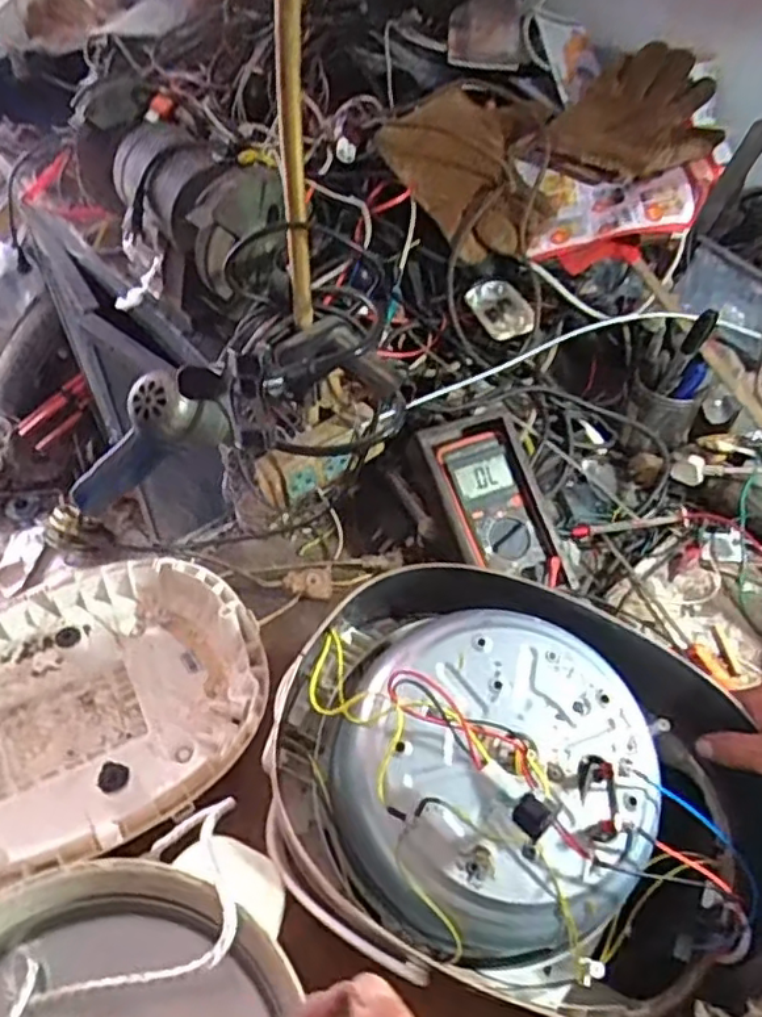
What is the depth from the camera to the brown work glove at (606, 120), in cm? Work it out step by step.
Edges: (548, 166), (688, 50)
Physical size across the view: about 22.1 cm
Size in the image = sqrt((688 - 548)^2 + (166 - 50)^2) = 182 px
Focal length: about 750 px
Distance from the camera = focal length * physical size / size in the image = 750 * 22.1 / 182 = 91.1 cm
